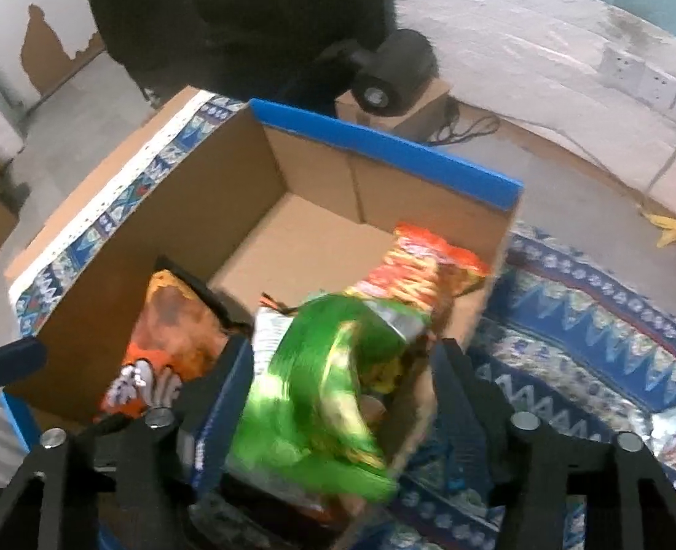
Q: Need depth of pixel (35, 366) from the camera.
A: 142 millimeters.
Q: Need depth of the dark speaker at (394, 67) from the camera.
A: 713 millimeters.
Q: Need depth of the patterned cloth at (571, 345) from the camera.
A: 233 millimeters.
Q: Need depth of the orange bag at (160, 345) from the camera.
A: 219 millimeters.
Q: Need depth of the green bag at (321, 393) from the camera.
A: 155 millimeters.
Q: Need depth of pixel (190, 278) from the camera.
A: 269 millimeters.
